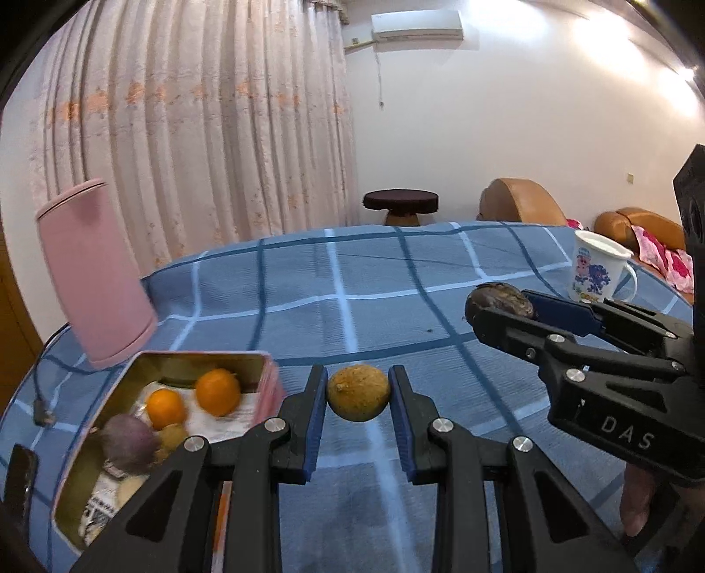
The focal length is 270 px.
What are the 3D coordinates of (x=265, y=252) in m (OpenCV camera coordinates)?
(-0.129, -0.074, 0.373)

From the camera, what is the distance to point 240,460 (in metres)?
0.060

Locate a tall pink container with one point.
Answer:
(95,273)

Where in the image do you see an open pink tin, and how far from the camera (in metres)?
(269,375), 0.174 metres

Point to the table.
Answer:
(397,282)

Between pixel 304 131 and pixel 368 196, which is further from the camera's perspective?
pixel 368 196

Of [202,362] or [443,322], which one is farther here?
[443,322]

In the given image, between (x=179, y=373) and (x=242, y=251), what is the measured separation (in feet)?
0.726

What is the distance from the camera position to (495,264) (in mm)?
379

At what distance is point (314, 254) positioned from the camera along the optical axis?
0.377m

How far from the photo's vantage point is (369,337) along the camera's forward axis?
272mm

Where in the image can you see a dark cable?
[39,415]

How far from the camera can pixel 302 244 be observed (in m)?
0.382

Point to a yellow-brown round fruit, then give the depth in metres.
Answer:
(358, 393), 0.102 metres

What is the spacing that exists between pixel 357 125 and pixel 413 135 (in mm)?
530

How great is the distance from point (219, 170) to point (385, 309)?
1175 mm

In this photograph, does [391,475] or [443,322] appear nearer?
[391,475]

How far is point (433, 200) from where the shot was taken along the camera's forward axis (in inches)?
74.84

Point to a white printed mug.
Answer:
(597,269)

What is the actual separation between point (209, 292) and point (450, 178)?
246.0 cm

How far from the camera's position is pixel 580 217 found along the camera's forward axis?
6.185 feet

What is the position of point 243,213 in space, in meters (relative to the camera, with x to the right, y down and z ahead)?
(-0.580, -0.469, 1.269)

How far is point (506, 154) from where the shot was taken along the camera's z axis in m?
1.920
